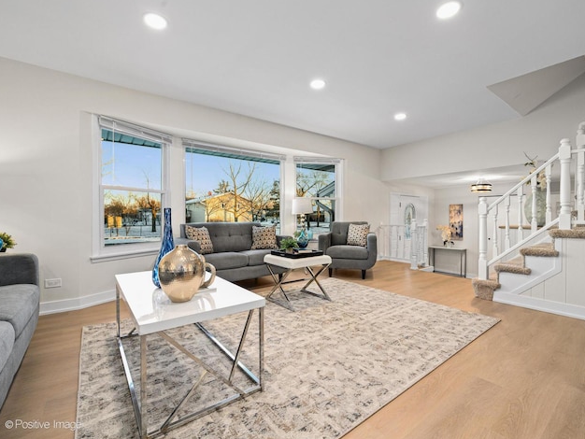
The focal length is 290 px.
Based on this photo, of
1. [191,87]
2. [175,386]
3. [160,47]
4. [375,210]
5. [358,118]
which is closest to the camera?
[175,386]

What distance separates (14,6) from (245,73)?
1815mm

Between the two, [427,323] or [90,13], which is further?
[427,323]

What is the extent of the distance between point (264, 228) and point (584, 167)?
397cm

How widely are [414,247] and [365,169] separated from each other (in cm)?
193

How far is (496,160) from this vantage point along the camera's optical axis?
4.69 meters

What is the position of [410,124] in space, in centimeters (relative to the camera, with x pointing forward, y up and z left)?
(479, 157, -196)

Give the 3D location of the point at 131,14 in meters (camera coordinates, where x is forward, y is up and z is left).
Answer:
(2.17, 1.54, 1.21)

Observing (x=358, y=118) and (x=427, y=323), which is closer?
(x=427, y=323)

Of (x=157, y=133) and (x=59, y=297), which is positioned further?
(x=157, y=133)

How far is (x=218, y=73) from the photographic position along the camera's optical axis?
3094mm

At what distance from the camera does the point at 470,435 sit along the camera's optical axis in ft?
4.42

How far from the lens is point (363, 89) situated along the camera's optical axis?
138 inches

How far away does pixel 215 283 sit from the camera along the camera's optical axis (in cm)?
202

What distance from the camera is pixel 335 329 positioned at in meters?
2.54

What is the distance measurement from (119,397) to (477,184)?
6.40m

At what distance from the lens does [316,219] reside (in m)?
5.92

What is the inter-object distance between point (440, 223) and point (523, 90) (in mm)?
4632

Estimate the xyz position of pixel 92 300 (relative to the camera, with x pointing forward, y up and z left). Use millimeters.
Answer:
(3235, -902, 2229)

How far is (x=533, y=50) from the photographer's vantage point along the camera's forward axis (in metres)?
2.66

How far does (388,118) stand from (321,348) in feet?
12.1

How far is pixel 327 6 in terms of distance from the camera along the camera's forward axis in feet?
6.87

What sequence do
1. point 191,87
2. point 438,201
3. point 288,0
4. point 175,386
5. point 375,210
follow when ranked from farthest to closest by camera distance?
1. point 438,201
2. point 375,210
3. point 191,87
4. point 288,0
5. point 175,386
